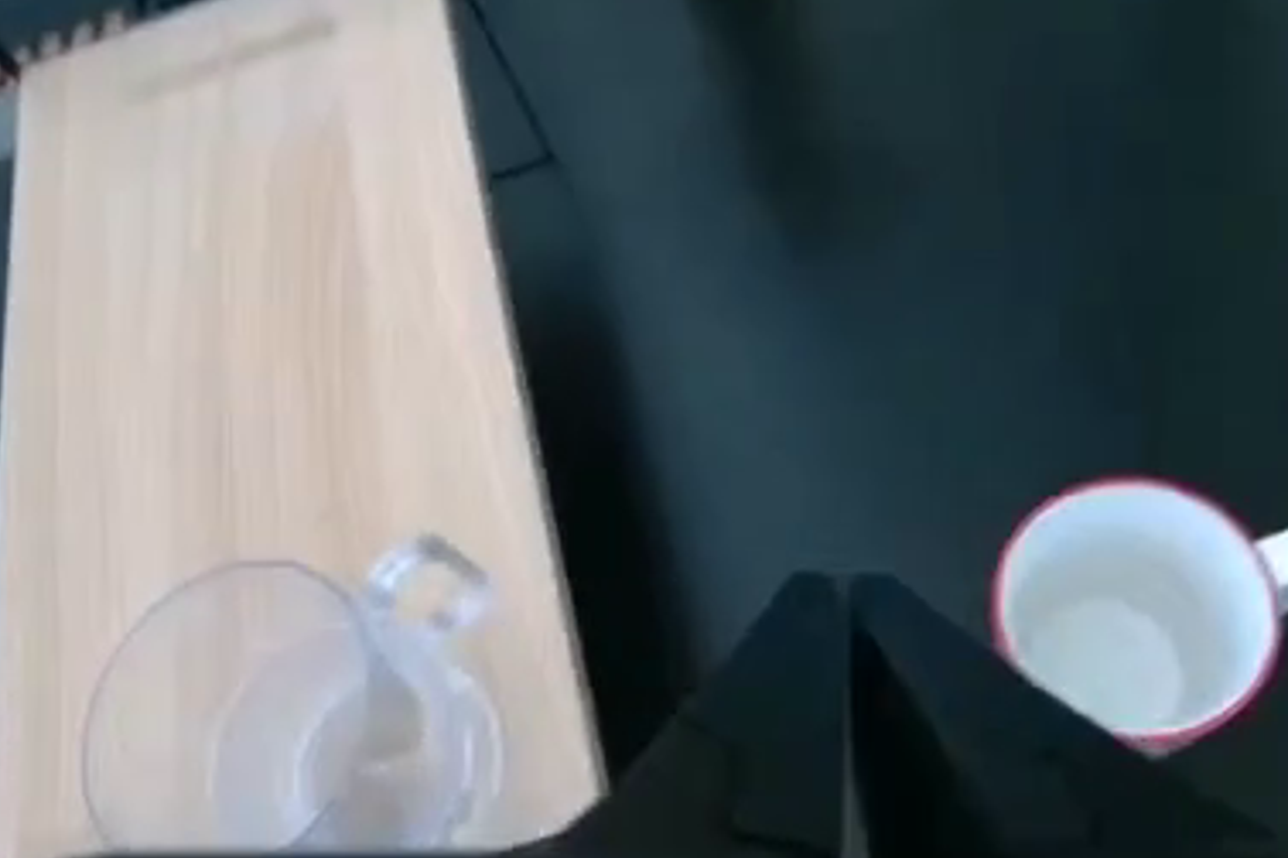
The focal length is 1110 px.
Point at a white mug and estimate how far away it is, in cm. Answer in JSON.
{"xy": [1146, 596], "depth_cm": 34.9}
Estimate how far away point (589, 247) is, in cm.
58.3
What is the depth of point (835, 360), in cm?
52.3
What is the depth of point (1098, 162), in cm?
54.0
